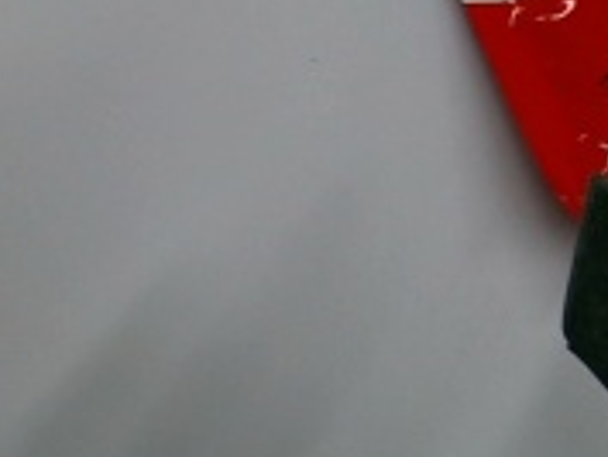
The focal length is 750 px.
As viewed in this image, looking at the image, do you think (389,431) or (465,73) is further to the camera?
(465,73)

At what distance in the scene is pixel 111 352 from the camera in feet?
0.468

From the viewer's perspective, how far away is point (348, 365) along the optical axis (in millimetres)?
146

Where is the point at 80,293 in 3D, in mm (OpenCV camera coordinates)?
(-45, 13, 147)

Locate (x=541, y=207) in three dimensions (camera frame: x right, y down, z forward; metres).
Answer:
(0.047, -0.005, 0.167)

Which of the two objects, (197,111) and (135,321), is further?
(197,111)

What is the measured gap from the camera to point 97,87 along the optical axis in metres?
0.171

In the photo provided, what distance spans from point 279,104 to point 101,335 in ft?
0.219

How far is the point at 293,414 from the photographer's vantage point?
0.463ft

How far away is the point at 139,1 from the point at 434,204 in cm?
8.9

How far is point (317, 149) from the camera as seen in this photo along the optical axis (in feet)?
0.552

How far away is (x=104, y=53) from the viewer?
6.93 inches

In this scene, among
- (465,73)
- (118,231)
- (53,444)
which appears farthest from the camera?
(465,73)

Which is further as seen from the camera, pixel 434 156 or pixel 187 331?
pixel 434 156

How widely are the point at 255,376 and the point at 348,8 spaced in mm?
96

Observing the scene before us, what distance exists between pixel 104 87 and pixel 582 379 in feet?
0.379

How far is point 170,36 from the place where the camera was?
7.10 inches

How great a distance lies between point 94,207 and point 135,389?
41 millimetres

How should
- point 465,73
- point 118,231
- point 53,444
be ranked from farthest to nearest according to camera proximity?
point 465,73 > point 118,231 > point 53,444

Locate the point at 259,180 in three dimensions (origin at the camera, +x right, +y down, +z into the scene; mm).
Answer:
(-10, -11, 164)

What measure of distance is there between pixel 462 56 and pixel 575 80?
0.027 metres

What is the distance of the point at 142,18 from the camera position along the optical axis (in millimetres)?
182

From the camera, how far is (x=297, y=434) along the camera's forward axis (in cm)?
14.0
